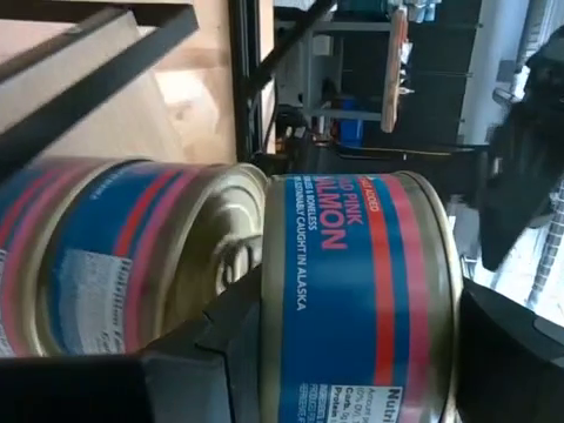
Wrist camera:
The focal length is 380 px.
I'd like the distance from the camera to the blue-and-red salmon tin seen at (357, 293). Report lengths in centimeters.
7.9 centimetres
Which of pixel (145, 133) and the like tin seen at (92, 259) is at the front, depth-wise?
the like tin seen at (92, 259)
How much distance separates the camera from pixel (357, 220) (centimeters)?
8.8 centimetres
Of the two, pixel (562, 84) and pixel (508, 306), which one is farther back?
pixel (562, 84)
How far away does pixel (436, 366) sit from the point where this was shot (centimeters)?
7.9 centimetres
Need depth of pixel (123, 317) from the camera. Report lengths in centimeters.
9.9 centimetres
